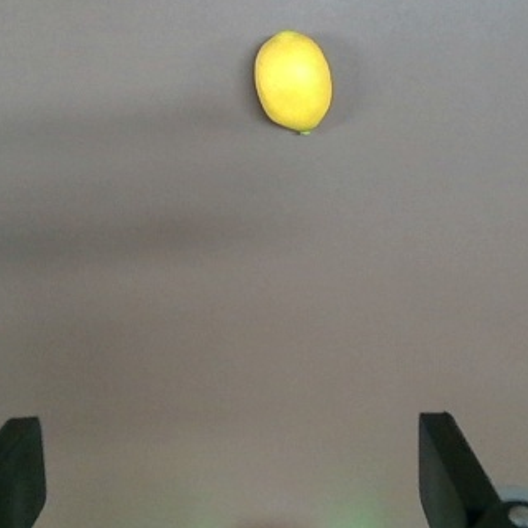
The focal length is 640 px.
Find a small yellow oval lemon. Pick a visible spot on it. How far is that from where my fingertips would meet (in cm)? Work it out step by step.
Where the fingertips would meet: pixel (232, 423), depth ~ 16.4 cm
Small yellow oval lemon: pixel (294, 81), depth ~ 51.0 cm
Ahead = object depth - fingertip depth = 51.0 - 16.4 = 34.6 cm
Right of the fingertips ~ 2.7 cm
Down from the fingertips ~ -14.7 cm
Distance = sqrt(ahead**2 + right**2 + down**2) = sqrt(34.6**2 + 2.7**2 + (-14.7)**2) = 37.7 cm
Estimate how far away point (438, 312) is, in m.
0.63
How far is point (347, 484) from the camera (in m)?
0.68
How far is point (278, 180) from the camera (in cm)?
59.6
